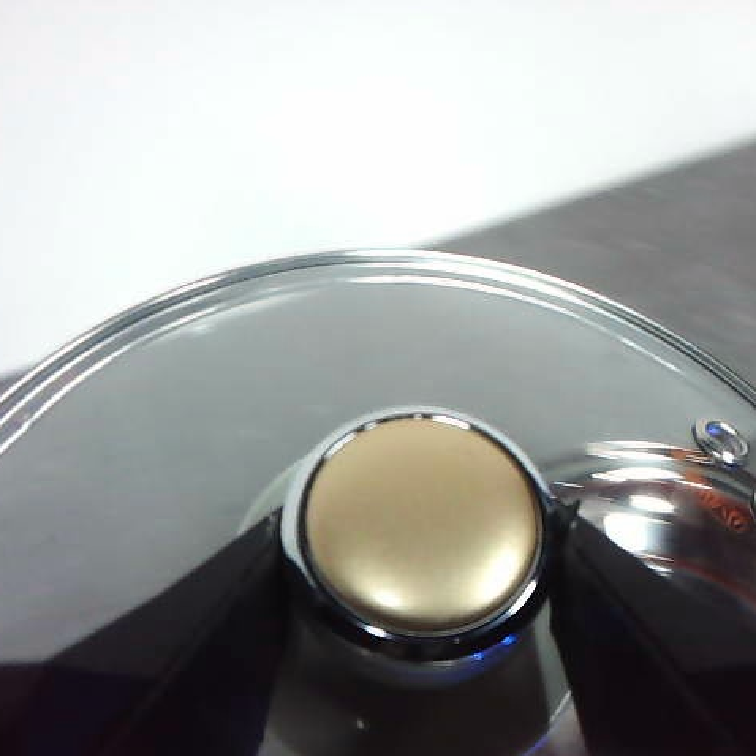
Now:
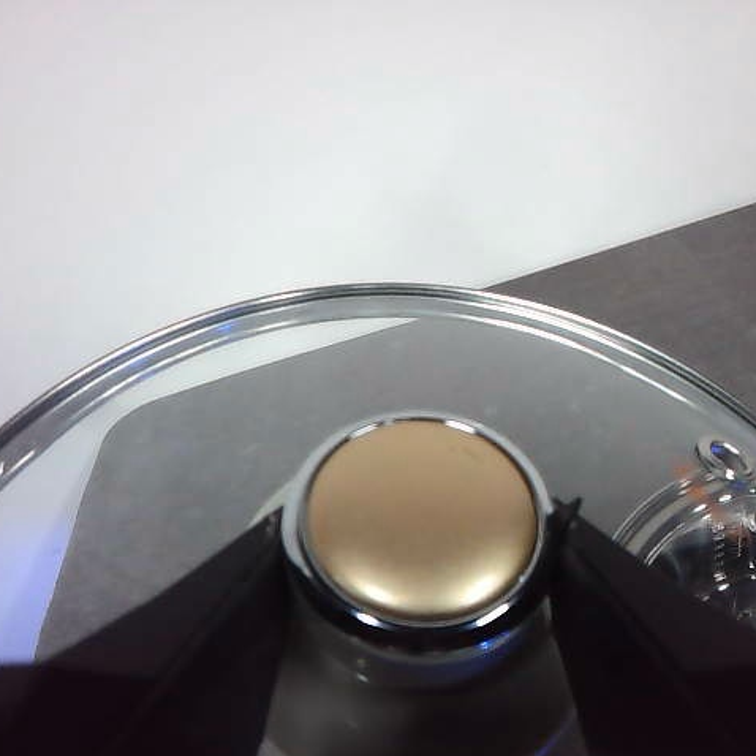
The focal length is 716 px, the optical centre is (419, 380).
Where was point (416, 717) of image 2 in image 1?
moved
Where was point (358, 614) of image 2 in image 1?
moved
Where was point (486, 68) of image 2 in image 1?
[311, 57]
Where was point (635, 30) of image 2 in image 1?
[459, 30]
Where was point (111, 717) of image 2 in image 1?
on the gripper
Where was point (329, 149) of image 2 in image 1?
[140, 133]
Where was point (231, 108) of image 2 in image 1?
[21, 83]
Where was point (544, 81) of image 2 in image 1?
[372, 74]
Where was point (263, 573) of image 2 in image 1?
on the gripper
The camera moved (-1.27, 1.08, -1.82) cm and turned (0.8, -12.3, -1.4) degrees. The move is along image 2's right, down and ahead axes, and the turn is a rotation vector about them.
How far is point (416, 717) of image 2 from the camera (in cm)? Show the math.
Match in image 1: it moved, so can't triangulate
Depth ≈ 11.6 cm
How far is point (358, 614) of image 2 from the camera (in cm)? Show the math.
Match in image 1: it moved, so can't triangulate
Depth ≈ 9.9 cm
